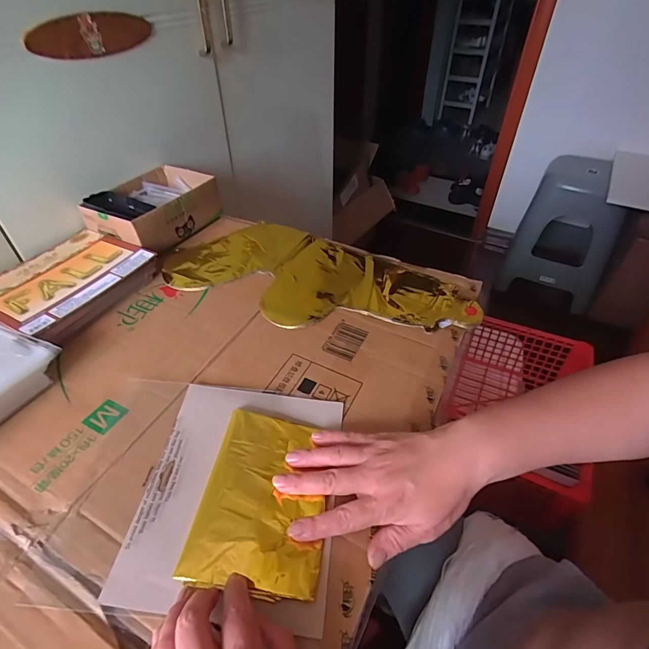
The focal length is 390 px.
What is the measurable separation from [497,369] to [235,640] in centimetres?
89.8

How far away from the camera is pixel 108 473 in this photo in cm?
35.3

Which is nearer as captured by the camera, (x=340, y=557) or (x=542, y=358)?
(x=340, y=557)

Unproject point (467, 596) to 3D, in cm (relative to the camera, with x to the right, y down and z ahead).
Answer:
(15.6, 29.9, 43.6)

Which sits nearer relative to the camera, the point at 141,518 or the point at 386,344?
the point at 141,518

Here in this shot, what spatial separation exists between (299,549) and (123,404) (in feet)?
0.771

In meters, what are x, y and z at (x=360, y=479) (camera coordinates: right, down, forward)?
(0.030, 0.129, 0.327)

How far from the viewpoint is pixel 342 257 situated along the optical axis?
1.992 feet

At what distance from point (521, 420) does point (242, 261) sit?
426mm

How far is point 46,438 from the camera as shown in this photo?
0.382 meters

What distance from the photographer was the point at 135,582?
0.967 feet

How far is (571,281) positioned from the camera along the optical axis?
1794 mm

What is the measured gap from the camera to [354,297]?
0.533m

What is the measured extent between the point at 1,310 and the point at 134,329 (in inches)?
6.29

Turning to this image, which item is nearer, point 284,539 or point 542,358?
point 284,539

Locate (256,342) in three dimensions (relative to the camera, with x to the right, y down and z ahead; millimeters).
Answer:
(-84, 22, 476)

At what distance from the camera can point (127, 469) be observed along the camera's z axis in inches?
13.96

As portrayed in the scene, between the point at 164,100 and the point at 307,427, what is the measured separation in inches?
28.24

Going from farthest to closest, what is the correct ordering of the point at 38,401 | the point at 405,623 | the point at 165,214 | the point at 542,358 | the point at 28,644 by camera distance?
the point at 542,358 → the point at 165,214 → the point at 405,623 → the point at 38,401 → the point at 28,644

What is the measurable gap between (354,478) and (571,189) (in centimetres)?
184.3

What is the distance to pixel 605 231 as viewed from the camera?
5.430 ft

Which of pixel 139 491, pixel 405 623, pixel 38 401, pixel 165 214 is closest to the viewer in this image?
pixel 139 491

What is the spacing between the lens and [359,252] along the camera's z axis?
0.623 m
